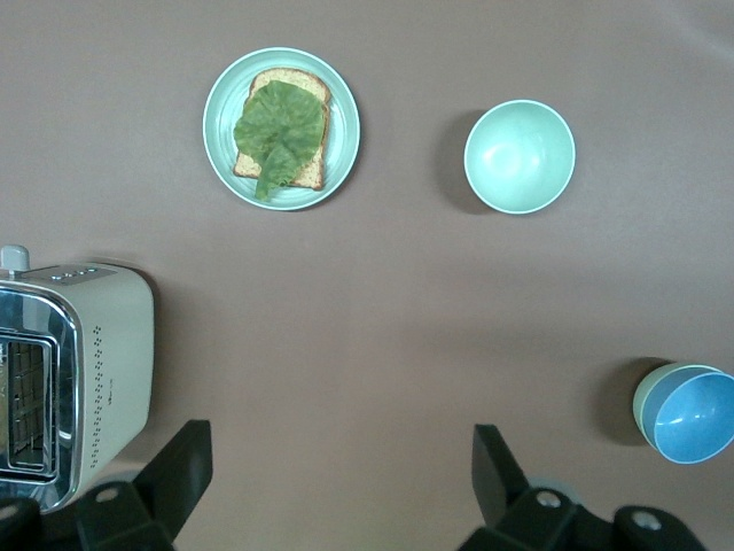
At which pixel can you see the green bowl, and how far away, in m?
(643,397), 0.591 m

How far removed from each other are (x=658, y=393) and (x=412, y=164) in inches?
17.17

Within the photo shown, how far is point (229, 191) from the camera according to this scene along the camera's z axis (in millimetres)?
599

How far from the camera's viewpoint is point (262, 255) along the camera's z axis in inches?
24.10

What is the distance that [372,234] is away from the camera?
23.88 inches

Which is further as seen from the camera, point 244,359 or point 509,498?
point 244,359

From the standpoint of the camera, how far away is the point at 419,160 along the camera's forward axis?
0.591 metres

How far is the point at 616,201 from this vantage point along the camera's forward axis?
0.599 metres

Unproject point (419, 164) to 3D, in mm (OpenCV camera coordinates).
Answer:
(65, -154, 592)

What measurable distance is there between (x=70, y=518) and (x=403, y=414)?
57.4 centimetres

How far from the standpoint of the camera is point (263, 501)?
2.194 feet

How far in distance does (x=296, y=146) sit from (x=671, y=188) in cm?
50.4

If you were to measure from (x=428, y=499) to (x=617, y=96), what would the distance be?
62.5 cm

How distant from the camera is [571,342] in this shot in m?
0.629

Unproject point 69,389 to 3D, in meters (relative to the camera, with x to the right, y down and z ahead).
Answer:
(-0.313, 0.114, 0.458)

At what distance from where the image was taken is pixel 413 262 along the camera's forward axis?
2.008ft

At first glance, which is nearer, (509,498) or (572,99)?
(509,498)

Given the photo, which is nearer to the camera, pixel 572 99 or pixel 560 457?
pixel 572 99
